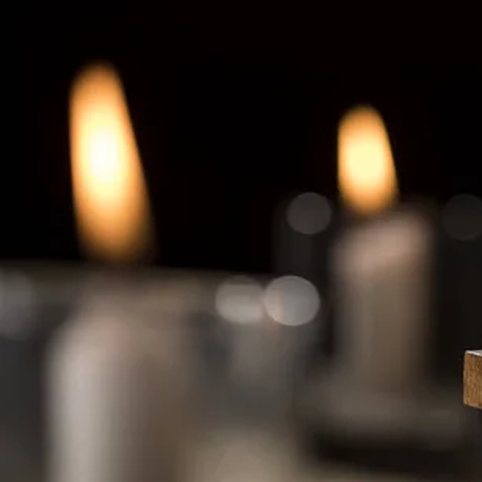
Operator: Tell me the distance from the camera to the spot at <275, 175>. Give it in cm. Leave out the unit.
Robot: 74.2
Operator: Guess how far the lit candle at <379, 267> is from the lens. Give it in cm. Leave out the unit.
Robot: 63.0
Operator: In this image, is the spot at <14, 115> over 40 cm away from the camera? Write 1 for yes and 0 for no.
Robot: 1
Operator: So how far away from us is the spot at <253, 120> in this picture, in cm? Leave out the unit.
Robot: 73.5
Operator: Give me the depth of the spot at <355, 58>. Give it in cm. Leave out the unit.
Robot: 73.3
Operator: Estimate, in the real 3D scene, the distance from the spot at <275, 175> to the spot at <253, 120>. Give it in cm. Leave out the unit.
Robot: 2.2
